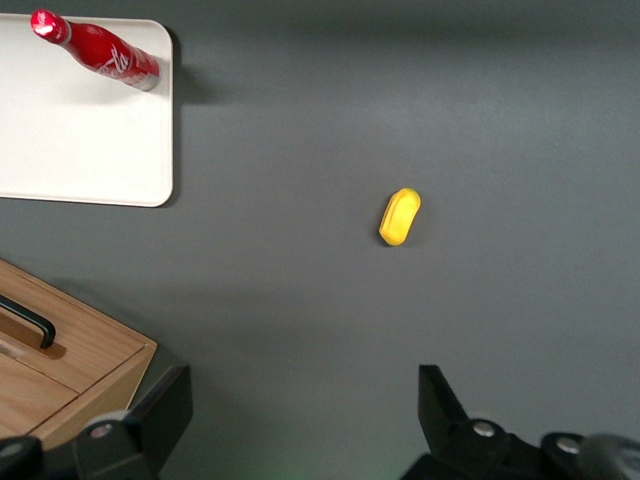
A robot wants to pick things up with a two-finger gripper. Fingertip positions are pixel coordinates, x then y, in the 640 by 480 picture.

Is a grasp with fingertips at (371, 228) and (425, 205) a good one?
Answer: Yes

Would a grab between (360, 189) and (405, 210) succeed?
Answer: No

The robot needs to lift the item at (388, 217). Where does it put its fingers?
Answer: [[378, 207], [415, 223]]

